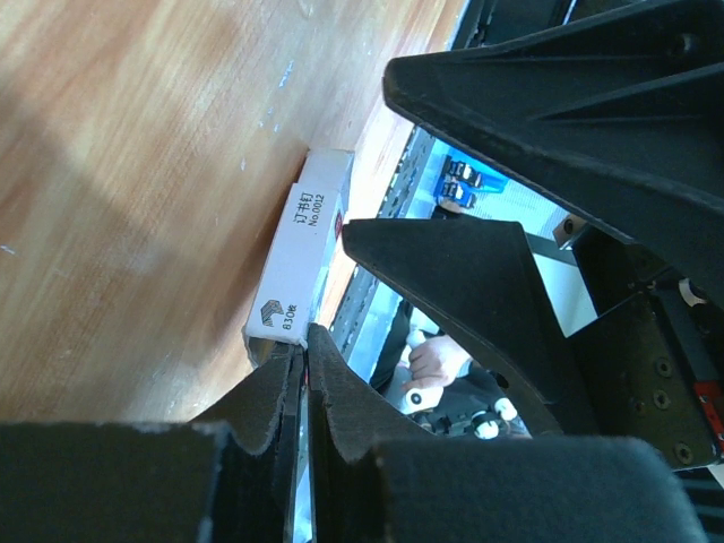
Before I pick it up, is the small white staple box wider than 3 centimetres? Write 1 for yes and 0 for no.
0
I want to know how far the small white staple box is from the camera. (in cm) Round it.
13 centimetres
